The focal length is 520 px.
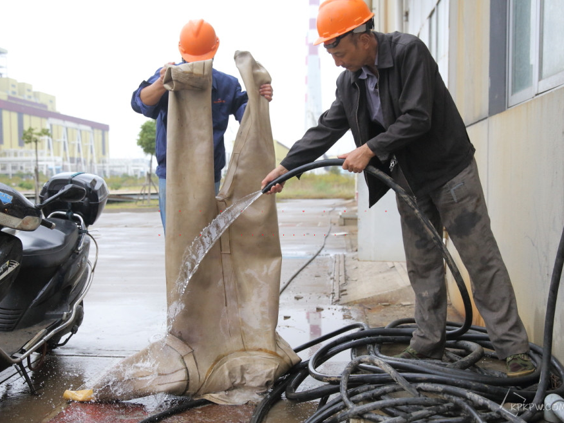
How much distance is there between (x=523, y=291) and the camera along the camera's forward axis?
277 centimetres

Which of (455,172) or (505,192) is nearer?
(455,172)

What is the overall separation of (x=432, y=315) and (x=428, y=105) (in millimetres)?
1065

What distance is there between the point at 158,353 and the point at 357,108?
1574 millimetres

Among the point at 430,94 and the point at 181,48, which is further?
the point at 181,48

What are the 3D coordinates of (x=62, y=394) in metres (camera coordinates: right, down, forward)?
(-1.17, 0.97, 2.76)

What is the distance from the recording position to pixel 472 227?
239cm

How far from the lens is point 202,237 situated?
263cm

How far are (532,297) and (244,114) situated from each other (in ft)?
5.77

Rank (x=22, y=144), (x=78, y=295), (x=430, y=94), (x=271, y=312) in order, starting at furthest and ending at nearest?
(x=22, y=144) → (x=78, y=295) → (x=271, y=312) → (x=430, y=94)

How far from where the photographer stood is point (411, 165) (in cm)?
254

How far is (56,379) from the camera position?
297 centimetres

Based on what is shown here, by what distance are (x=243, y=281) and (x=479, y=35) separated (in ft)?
7.61

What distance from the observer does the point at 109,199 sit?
24.9 meters

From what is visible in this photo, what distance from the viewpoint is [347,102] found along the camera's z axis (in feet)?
8.60

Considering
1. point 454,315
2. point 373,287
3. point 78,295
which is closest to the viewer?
point 78,295

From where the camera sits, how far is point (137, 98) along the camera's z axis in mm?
3172

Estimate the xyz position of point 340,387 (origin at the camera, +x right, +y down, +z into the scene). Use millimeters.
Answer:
(244, 728, 2145)

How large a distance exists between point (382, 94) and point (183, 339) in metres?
1.58

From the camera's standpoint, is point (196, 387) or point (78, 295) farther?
point (78, 295)

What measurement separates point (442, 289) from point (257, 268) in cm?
96

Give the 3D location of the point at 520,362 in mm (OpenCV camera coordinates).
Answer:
(1066, 676, 2314)

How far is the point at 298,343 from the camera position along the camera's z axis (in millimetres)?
3568
